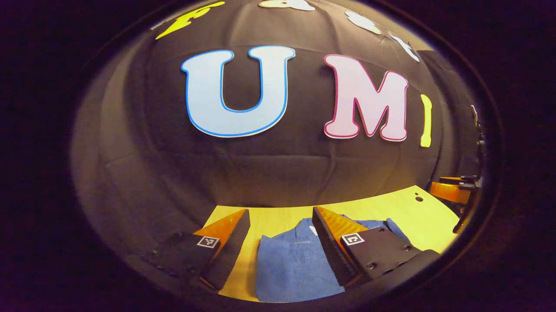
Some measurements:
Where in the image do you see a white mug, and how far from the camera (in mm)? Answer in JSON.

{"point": null, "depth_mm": null}

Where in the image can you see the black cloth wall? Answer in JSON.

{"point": [278, 173]}

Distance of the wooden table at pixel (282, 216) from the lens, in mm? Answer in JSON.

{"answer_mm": 495}

